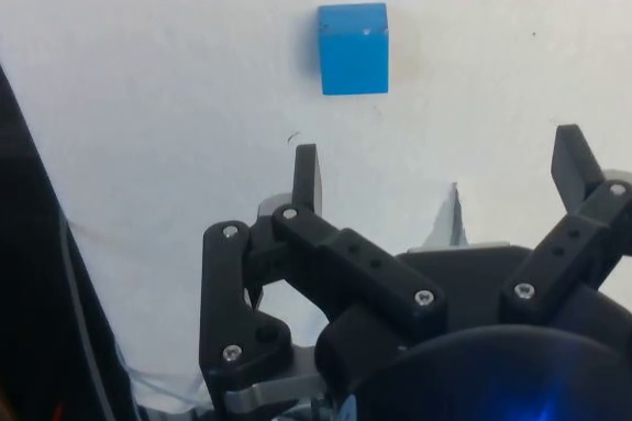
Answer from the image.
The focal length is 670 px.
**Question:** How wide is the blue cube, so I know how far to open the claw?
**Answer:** Approximately 2.0 inches

